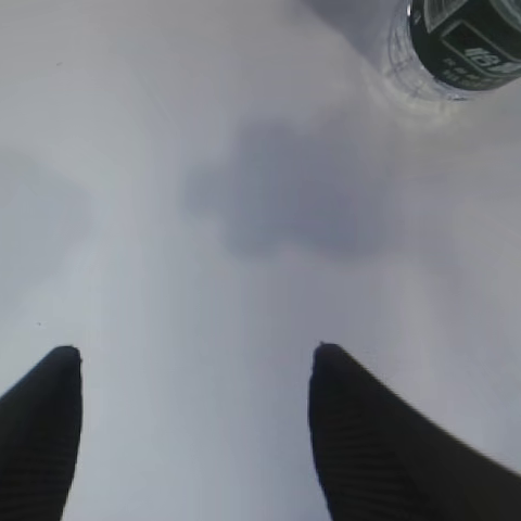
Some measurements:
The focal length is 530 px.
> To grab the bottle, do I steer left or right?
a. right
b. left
a
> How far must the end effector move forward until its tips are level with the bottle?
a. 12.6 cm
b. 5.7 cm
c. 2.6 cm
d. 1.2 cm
a
